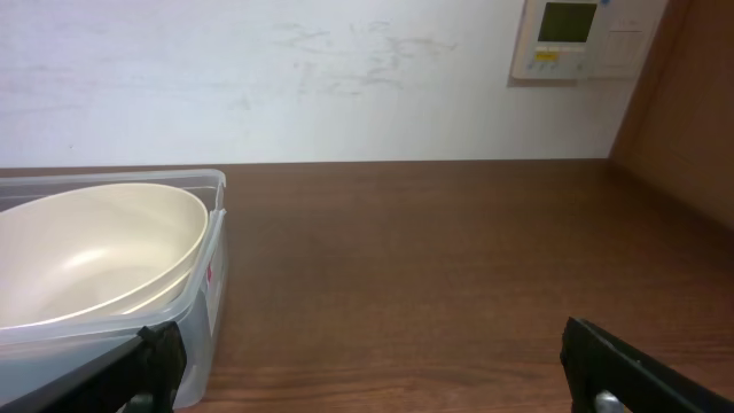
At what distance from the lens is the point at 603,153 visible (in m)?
0.682

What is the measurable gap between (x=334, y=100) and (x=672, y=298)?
0.484m

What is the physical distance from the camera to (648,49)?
586 millimetres

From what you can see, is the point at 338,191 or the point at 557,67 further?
the point at 557,67

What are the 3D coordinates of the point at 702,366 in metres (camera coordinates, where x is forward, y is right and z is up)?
(0.295, 0.271, -0.129)

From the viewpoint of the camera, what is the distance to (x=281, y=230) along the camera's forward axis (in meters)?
0.443

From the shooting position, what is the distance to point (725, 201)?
0.499m

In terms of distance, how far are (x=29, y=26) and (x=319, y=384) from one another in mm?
587

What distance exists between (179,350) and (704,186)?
0.688m

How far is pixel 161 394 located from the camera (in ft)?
0.288

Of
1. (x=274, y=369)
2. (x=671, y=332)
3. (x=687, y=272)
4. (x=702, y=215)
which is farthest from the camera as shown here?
(x=702, y=215)

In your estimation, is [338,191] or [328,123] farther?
[328,123]

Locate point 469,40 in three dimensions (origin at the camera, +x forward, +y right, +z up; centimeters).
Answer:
(55.6, 15.9, 24.7)

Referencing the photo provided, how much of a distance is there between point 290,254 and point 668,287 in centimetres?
39.4

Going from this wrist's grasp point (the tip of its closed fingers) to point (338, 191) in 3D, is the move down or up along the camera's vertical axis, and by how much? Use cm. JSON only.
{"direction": "up", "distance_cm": 5.5}

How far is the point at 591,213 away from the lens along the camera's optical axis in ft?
1.665

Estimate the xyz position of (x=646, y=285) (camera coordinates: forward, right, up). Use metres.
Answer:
(0.381, 0.292, -0.083)

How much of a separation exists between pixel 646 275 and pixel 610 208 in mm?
155

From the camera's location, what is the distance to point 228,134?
58.8 centimetres

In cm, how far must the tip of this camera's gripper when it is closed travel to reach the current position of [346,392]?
19.7

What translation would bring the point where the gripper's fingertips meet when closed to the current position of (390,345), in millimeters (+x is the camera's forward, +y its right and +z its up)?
(208, 22, -80)

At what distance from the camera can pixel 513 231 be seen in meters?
0.461

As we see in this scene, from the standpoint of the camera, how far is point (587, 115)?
25.14 inches

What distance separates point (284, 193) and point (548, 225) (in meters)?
0.354

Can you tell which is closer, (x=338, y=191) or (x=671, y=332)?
(x=671, y=332)

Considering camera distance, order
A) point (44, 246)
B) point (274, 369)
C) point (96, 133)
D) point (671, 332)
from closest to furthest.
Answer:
1. point (274, 369)
2. point (44, 246)
3. point (671, 332)
4. point (96, 133)

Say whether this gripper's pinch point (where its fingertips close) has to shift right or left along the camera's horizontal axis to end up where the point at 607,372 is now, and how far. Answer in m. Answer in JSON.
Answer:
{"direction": "right", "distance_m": 0.048}
